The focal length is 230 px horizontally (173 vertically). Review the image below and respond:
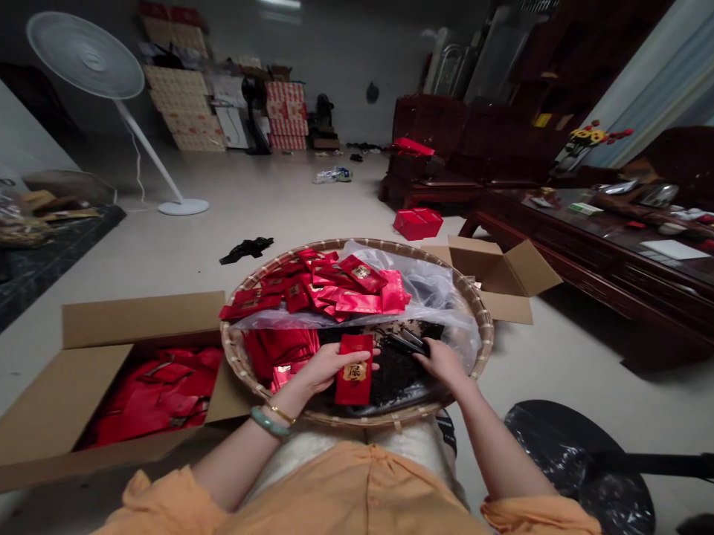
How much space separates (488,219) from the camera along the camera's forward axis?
4.608ft

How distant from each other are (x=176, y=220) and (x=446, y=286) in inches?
91.99

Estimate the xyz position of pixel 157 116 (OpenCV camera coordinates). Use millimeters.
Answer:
(-2498, -2528, 3064)

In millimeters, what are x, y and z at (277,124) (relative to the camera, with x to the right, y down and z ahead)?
(-1350, -3273, 4062)

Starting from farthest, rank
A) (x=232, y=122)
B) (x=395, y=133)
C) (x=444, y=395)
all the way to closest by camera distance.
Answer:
1. (x=232, y=122)
2. (x=395, y=133)
3. (x=444, y=395)

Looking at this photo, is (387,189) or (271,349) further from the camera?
(387,189)

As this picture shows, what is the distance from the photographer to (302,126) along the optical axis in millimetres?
3923

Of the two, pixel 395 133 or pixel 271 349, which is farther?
pixel 395 133

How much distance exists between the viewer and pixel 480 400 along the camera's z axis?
1.206ft

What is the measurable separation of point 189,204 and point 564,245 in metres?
2.686

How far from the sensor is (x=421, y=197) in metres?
1.919

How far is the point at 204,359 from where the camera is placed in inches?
29.71

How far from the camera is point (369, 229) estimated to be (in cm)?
181.2

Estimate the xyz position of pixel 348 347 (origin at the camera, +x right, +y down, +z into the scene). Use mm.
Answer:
(-12, 181, 395)

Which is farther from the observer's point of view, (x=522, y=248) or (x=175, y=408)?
(x=522, y=248)

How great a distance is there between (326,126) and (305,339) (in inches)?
218.49

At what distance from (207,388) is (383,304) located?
2.018ft

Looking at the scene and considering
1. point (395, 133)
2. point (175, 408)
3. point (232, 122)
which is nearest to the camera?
point (175, 408)

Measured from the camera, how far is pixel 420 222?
5.521 ft

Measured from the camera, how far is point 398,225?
178.9cm

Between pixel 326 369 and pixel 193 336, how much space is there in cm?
66.9

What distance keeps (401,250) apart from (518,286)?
612 mm

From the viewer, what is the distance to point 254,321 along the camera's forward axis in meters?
0.548
